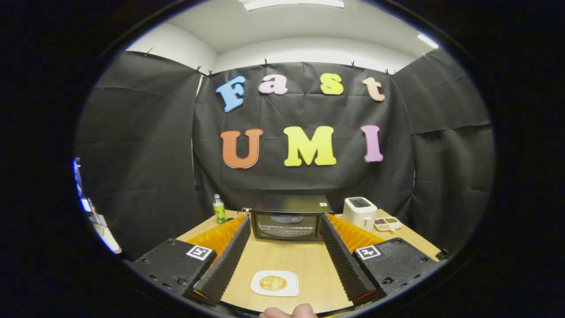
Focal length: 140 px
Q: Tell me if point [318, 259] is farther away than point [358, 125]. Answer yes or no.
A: no
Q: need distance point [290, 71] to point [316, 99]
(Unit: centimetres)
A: 40.4
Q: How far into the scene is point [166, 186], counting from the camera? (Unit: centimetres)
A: 69.9
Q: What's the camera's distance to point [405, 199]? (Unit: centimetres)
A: 85.7
